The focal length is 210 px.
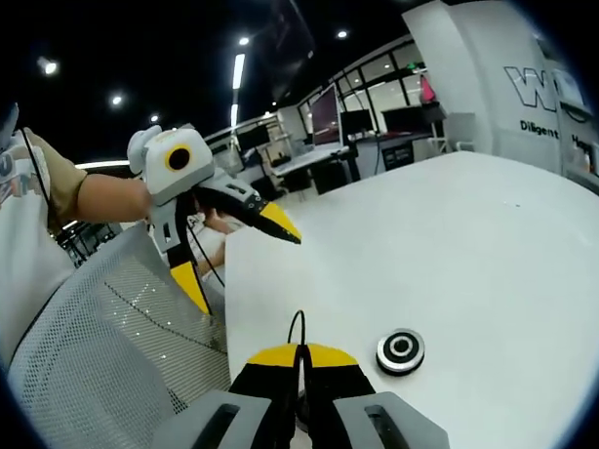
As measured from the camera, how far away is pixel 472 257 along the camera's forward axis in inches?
7.85

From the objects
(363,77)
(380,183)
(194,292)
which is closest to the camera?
(194,292)

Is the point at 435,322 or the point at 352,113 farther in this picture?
the point at 352,113

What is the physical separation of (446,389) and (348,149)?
2.157ft

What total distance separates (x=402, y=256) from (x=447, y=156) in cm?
67.7

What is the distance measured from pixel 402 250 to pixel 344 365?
0.234 m

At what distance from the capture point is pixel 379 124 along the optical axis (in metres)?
2.833

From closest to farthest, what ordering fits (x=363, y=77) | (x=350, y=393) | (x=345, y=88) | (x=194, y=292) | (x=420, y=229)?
(x=350, y=393) → (x=194, y=292) → (x=420, y=229) → (x=363, y=77) → (x=345, y=88)

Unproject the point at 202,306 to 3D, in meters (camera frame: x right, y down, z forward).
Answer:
(-0.076, 0.062, 0.138)

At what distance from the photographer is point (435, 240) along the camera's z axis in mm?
258

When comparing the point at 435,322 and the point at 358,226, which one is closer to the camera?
the point at 435,322

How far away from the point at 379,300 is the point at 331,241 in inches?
6.26

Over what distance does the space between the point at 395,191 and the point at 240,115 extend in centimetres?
404.5

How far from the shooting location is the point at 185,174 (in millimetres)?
180

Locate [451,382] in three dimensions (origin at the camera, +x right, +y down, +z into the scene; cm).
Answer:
(12.2, 12.3, 9.4)

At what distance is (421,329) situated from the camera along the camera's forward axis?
0.502 ft

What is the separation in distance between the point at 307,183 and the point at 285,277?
2500 mm

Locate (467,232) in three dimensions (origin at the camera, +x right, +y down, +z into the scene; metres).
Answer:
(0.261, 0.007, 0.243)

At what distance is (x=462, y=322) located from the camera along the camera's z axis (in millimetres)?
136

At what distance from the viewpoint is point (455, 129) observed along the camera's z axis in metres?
1.330

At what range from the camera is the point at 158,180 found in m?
0.161

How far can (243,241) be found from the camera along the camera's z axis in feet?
1.563

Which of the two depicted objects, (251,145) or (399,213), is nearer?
(399,213)
